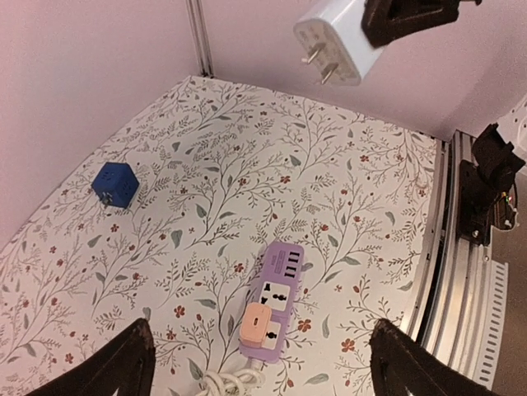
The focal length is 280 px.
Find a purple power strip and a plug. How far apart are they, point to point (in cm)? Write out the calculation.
Purple power strip: pixel (284, 257), depth ≈ 36.4 cm
Plug: pixel (333, 40), depth ≈ 11.0 cm
Difference across the image ≈ 15.2 cm
Depth difference = 36.4 - 11.0 = 25.4 cm
Distance = √(difference across the image² + depth difference²) = √(15.2² + 25.4²) = 29.6 cm
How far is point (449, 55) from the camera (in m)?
0.450
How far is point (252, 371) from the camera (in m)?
0.278
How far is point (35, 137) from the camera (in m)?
0.443
